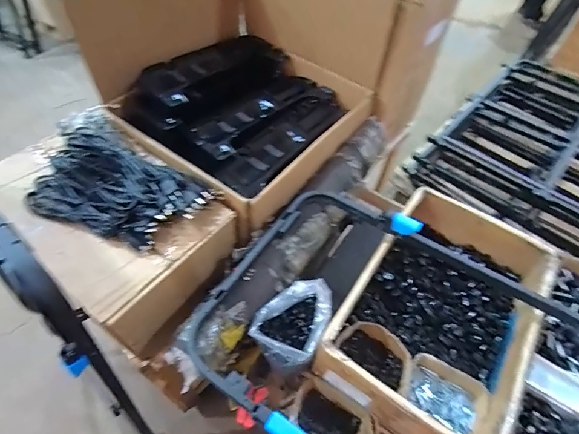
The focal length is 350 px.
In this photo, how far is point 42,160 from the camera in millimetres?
831

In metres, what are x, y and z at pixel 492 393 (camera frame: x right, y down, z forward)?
(0.409, 0.358, 0.704)

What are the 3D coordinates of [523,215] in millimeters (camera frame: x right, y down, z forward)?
(1078, -6, 1637)

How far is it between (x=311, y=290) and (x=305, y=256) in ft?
0.28

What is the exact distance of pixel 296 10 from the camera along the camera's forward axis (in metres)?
1.24

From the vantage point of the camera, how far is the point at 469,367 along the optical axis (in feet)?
2.55

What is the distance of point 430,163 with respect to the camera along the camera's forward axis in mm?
1810

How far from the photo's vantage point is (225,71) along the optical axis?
104.9cm

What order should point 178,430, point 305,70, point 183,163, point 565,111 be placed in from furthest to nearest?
point 565,111
point 178,430
point 305,70
point 183,163

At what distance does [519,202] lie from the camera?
1670 millimetres

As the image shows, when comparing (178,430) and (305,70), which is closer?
(305,70)

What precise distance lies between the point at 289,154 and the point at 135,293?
1.760ft

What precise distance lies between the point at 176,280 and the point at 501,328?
748 millimetres

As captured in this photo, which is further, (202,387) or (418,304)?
(202,387)

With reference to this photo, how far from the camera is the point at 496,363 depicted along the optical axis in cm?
76.6

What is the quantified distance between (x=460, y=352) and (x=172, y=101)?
36.68 inches

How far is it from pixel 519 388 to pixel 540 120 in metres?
2.06

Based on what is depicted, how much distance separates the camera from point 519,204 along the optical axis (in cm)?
167.4

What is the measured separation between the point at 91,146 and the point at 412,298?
0.85m

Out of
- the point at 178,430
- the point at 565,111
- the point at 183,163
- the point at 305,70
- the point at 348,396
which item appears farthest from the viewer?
the point at 565,111

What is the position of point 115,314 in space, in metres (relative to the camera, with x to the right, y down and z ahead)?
(-0.317, 0.177, 0.617)

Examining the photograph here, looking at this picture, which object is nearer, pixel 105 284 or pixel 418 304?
pixel 105 284

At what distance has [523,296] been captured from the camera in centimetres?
75.9
